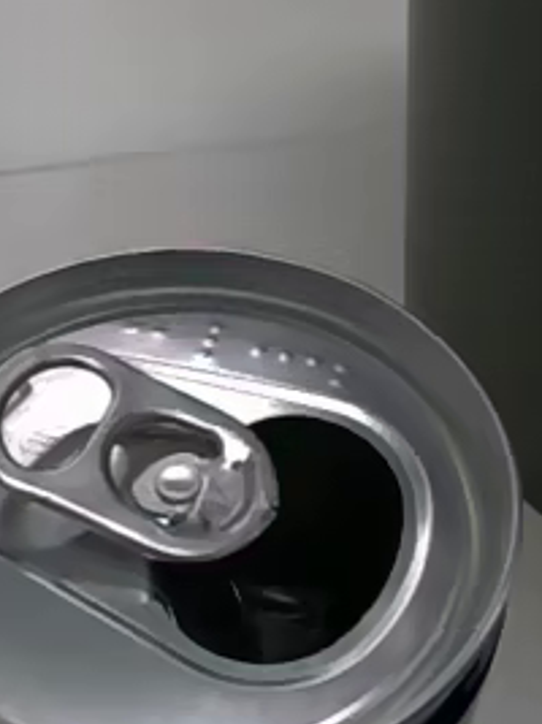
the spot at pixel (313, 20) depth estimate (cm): 34
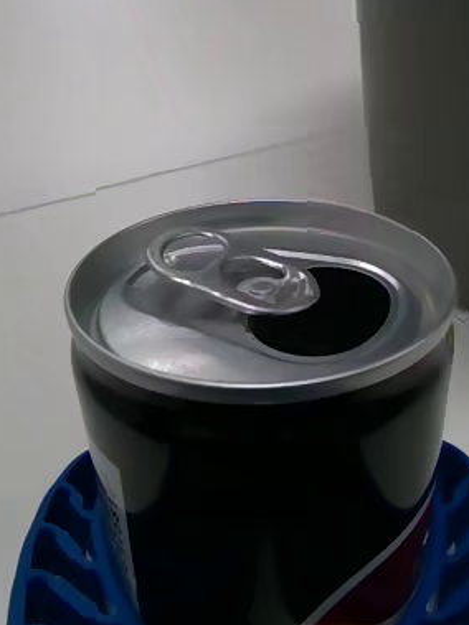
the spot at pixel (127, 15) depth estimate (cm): 46
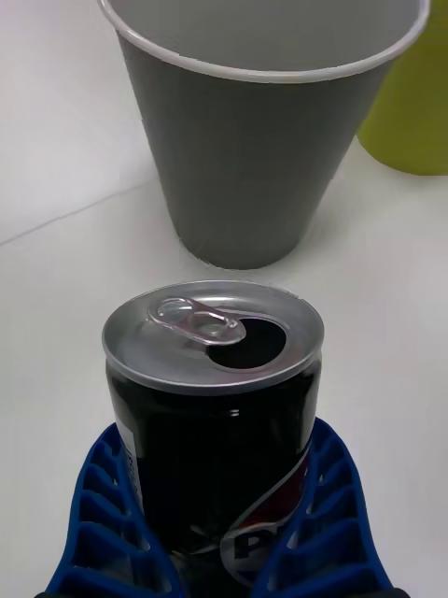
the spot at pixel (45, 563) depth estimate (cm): 27
